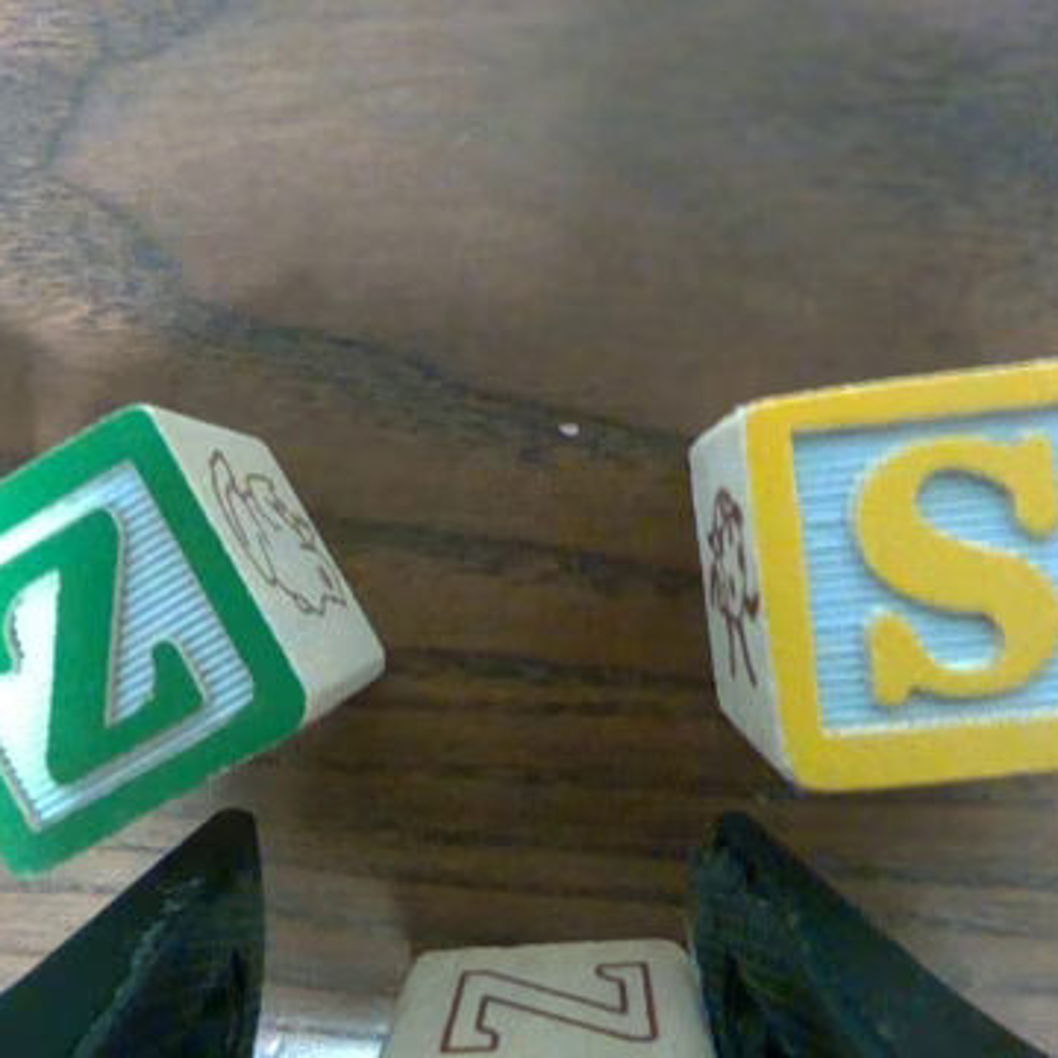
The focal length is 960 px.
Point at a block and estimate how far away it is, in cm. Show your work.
Location: (944, 562)
Edge pixels: (917, 377), (968, 777)
Size in the image = √((968 − 917)² + (777 − 377)²) = 403 px
Actual size ≈ 3.0 cm
Depth = focal length × actual size / size in the image = 960 × 3.0 / 403 = 7.1 cm
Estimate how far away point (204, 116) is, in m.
0.11
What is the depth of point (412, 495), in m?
0.10
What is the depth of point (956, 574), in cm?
7.0
